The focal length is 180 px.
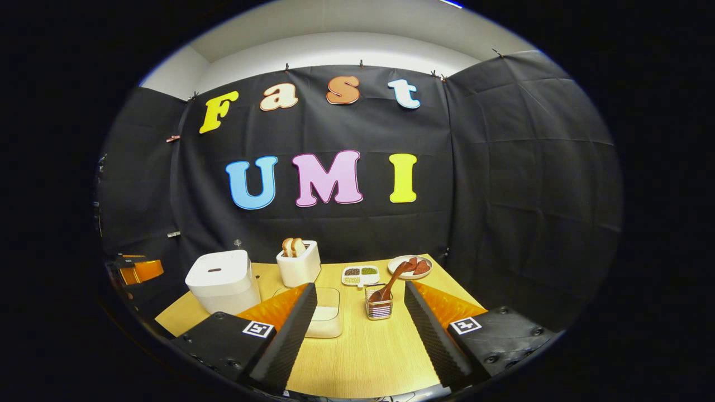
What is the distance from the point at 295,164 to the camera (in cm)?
87.2

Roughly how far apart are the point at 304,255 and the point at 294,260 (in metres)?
0.045

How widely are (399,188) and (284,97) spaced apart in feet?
3.009

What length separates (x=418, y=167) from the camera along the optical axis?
982 mm

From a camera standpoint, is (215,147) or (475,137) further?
(475,137)

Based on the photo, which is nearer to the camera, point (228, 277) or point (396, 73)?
point (228, 277)

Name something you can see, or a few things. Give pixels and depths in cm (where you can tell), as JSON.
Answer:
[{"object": "wooden spoon", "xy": [391, 282], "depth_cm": 45.6}, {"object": "wire chopstick holder", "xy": [379, 308]}, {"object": "cooker", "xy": [222, 280], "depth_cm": 36.2}]

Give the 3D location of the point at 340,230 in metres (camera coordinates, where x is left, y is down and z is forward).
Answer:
(0.101, 0.155, 0.953)

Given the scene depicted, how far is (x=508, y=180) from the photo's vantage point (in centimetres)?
67.6

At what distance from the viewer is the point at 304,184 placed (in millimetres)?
892

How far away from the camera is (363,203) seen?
0.956 m

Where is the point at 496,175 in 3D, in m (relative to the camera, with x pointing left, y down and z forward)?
(-0.737, -0.186, 0.747)

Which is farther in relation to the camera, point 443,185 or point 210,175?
point 443,185

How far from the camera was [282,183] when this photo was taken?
0.876 meters

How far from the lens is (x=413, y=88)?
92.2 cm

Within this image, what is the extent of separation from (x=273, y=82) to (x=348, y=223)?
1.109 metres

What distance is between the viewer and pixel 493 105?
64.1 cm

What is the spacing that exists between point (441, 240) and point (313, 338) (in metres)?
0.989
